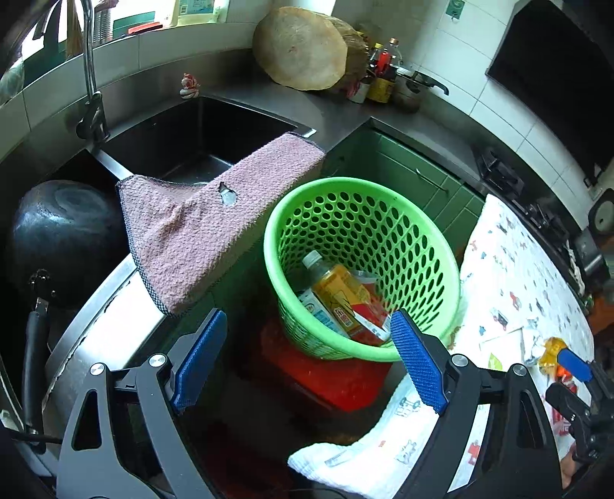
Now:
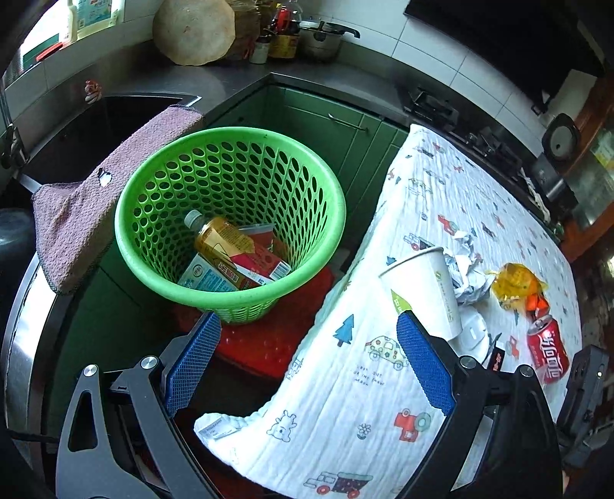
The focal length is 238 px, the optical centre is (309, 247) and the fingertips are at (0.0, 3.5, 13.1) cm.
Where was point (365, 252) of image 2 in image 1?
[463, 320]
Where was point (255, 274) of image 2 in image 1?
[371, 323]
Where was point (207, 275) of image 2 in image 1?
[318, 314]
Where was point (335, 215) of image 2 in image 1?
[455, 289]
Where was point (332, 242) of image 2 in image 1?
[454, 314]
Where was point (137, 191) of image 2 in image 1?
[282, 227]
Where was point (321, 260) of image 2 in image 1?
[448, 327]
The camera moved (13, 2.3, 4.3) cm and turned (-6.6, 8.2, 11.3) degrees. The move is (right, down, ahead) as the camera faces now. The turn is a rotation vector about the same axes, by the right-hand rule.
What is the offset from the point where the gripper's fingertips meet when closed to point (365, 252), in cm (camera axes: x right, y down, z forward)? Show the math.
Match in image 1: (463, 320)
Lens distortion: too large to triangulate
Estimated depth ≈ 27.1 cm
Right of the camera = (x − centre x) × depth / focal length = (365 − 309) × 27.1 / 238 = 6.4 cm
Down from the camera = (y − centre y) × depth / focal length = (252 − 247) × 27.1 / 238 = 0.6 cm
Offset = (right, down, depth) − fingertips = (6.4, 0.6, 27.1) − (0.0, 3.5, 13.1) = (6.4, -2.9, 14.0) cm
Between the fingers? no
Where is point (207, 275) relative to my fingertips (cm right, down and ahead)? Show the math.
Match in image 1: (318, 314)
Lens distortion: too large to triangulate
Estimated depth ≈ 33.6 cm
Right of the camera ≈ -15.4 cm
Down from the camera ≈ 4.2 cm
Offset = (right, down, depth) − fingertips = (-15.4, 4.2, 33.6) − (0.0, 3.5, 13.1) = (-15.4, 0.7, 20.5) cm
Between the fingers? no
